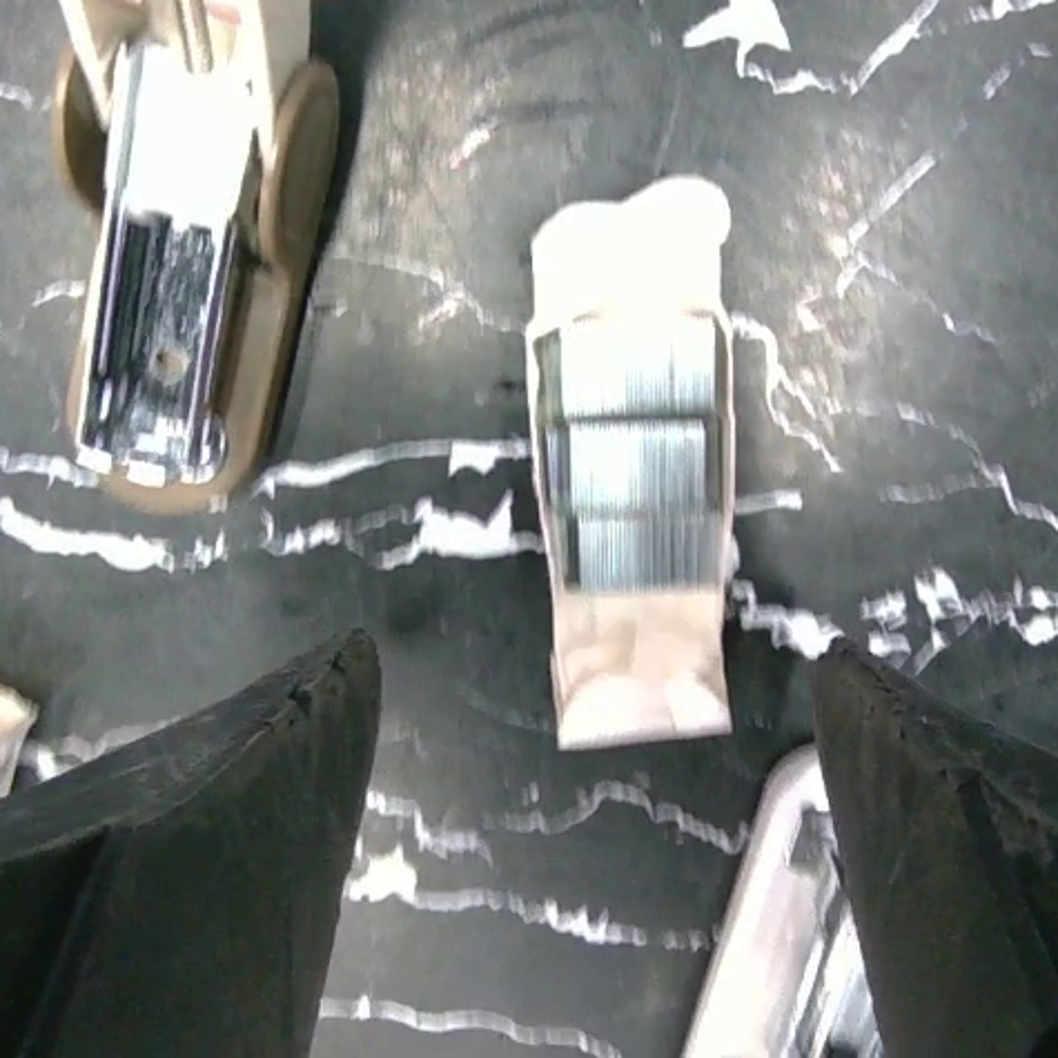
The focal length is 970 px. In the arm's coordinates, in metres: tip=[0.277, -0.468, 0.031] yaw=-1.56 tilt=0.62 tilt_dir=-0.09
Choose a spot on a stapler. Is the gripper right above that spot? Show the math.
Stapler: at (629, 328)
Going straight down, the gripper lands at: (591, 639)
Gap right in the image ≈ 0.006 m
Gap up in the image ≈ 0.049 m
Image right, in the arm's axes = (cos(yaw), sin(yaw)) = (cos(-1.56), sin(-1.56)) = (0.011, -1.000)
Image up, in the arm's axes = (-sin(yaw), cos(yaw)) = (1.000, 0.011)
Move = gap right × image right + gap up × image up = 0.006 × (0.011, -1.000) + 0.049 × (1.000, 0.011) = (0.049, -0.005) m
Goal = tip + move = (0.277, -0.468) + (0.049, -0.005) = (0.326, -0.473) m
Length of the move = √(0.049² + (-0.005)²) = 0.049 m
Lined up (within 0.02 m)? 0.049 ≥ 0.02, so no
